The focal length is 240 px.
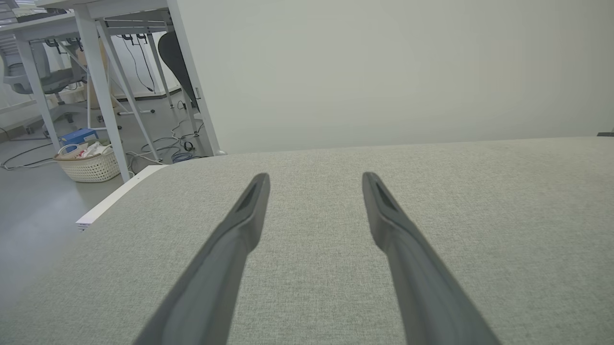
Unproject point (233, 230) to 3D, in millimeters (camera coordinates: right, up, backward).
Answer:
(-24, -21, -74)

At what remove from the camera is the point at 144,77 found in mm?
2384

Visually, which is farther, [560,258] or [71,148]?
[71,148]

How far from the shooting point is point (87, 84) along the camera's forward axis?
2.002 metres

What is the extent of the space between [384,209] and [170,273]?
0.267 m

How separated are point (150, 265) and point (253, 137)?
55.0 cm

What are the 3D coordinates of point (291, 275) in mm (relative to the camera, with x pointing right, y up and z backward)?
(-16, -114, -236)

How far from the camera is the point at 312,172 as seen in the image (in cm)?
39.7

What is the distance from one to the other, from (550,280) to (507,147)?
0.316 m

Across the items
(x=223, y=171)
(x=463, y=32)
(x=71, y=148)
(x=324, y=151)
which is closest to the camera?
(x=223, y=171)

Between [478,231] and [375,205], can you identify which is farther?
[478,231]

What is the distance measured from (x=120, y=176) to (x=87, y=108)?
135.1cm

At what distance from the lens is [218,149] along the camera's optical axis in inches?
32.06

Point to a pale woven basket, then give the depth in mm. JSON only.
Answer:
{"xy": [88, 165], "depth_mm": 1158}

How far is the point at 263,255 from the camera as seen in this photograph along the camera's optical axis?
10.20 inches

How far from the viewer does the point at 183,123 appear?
79.19 inches

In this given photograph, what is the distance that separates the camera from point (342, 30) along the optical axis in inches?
22.65

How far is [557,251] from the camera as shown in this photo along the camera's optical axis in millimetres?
227
